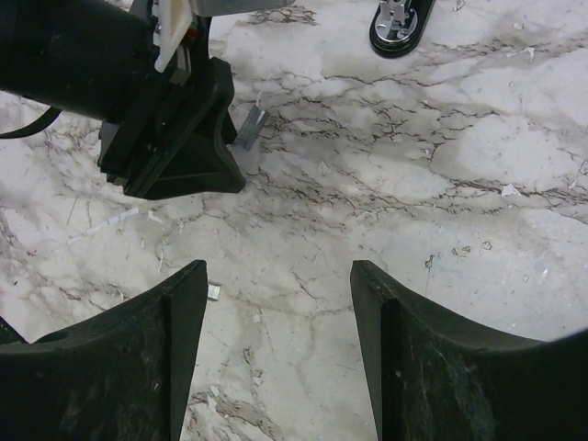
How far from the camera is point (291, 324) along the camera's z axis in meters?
0.265

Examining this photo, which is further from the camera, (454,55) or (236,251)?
(236,251)

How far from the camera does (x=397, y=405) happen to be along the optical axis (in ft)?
0.295

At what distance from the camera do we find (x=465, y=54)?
242 millimetres

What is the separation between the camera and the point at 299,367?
259 mm

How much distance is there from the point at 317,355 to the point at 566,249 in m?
0.171

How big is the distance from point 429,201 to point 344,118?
86 millimetres

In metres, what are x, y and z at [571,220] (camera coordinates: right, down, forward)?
(0.164, -0.001, 0.213)

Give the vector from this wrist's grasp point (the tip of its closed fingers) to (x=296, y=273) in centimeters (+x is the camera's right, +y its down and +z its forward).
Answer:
(0.7, 1.9, 11.8)

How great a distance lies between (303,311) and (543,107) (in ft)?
0.677

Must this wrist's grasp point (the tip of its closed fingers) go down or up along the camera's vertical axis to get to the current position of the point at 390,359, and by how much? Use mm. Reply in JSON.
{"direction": "down", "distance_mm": 18}

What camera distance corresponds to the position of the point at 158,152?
0.188 m

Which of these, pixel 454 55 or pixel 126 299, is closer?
pixel 454 55

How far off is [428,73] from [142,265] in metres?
0.274

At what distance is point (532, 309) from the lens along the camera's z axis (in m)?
0.215

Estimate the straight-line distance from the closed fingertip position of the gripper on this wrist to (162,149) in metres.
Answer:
0.092

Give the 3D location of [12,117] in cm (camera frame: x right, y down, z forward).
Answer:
(-31.4, -11.6, 39.6)

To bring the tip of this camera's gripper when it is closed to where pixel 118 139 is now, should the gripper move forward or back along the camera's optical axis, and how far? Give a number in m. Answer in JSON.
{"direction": "forward", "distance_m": 0.033}

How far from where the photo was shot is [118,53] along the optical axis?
0.162m

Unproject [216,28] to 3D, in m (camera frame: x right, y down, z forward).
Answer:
(-0.069, -0.169, 0.314)

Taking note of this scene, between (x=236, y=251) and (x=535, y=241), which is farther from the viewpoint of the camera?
(x=236, y=251)

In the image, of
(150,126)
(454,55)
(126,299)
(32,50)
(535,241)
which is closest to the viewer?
(32,50)

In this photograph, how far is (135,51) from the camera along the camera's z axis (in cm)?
16.6

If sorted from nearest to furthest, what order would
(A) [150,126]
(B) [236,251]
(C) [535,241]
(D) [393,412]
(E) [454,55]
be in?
(D) [393,412], (A) [150,126], (C) [535,241], (E) [454,55], (B) [236,251]

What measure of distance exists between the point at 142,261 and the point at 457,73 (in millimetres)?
288

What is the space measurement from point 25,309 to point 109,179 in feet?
0.842

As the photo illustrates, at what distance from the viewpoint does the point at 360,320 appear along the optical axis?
5.25 inches
